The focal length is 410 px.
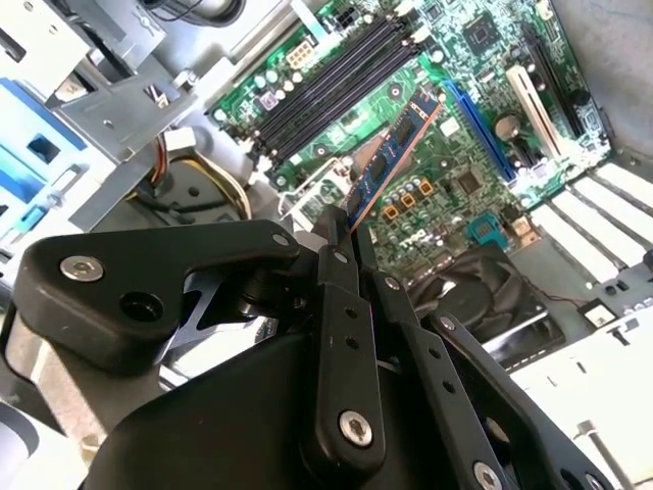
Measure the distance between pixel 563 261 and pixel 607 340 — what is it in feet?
0.264

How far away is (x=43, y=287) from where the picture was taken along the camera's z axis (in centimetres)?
6.4

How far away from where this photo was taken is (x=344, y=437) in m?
0.060

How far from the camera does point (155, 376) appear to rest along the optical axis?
0.233 ft

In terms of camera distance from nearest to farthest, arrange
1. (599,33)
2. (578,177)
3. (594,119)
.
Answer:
(599,33)
(594,119)
(578,177)

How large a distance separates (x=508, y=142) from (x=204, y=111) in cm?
25.3

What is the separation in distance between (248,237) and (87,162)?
132 millimetres

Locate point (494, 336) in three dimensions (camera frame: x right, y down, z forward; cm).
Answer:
(11.1, 6.0, 26.3)

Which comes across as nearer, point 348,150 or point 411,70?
point 411,70

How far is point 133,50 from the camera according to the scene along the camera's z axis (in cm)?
25.6

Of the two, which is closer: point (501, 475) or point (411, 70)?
point (501, 475)

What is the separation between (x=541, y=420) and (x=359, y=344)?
0.151ft

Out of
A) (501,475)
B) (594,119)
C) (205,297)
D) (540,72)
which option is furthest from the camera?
(594,119)

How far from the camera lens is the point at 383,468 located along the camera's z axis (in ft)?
0.214

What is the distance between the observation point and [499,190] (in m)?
0.360

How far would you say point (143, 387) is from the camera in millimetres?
68

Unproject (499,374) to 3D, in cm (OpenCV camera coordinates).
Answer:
(4.4, 3.3, 10.2)

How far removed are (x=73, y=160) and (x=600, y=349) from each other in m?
0.306

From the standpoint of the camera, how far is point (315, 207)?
14.31 inches

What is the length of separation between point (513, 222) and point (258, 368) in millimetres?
331

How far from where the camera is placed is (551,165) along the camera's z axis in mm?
349

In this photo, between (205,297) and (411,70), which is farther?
(411,70)

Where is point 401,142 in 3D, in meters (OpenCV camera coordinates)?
(0.027, -0.036, 0.144)
